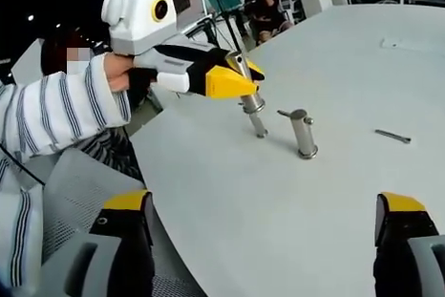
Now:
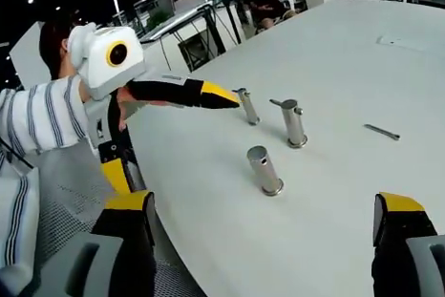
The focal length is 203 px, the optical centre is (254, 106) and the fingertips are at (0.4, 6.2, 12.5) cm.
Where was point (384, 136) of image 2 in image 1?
[394, 140]
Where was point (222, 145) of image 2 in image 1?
[231, 156]
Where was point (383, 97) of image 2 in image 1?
[390, 101]
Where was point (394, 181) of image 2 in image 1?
[406, 185]
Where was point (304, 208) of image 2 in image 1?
[315, 216]
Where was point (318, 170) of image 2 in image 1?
[329, 178]
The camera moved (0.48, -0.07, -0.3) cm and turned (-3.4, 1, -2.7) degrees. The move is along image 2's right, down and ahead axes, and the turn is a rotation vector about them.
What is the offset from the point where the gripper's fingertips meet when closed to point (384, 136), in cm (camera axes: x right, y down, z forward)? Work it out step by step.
Same point in image 1: (394, 140)
Lens distortion: too large to triangulate
Depth: about 22.0 cm
Right of the camera: about 16.6 cm
Down from the camera: about 3.8 cm
Offset = (right, down, depth) - fingertips = (16.6, 3.8, 22.0) - (0.4, 6.2, 12.5) = (16.2, -2.4, 9.5) cm
If I closed now, would that point be between the fingertips? no
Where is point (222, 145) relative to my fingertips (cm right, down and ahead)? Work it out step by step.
Same point in image 1: (231, 156)
Lens distortion: small
With the camera's turn undone = (231, 156) rotated by (3.4, -1, 2.7) degrees = (226, 142)
Shift in x = 226 - 222 = 4 px, too small to triangulate
Depth: about 30.2 cm
Right of the camera: about -4.9 cm
Down from the camera: about 5.9 cm
Offset = (right, down, depth) - fingertips = (-4.9, 5.9, 30.2) - (0.4, 6.2, 12.5) = (-5.3, -0.3, 17.7) cm
If I closed now, would that point be between the fingertips? no
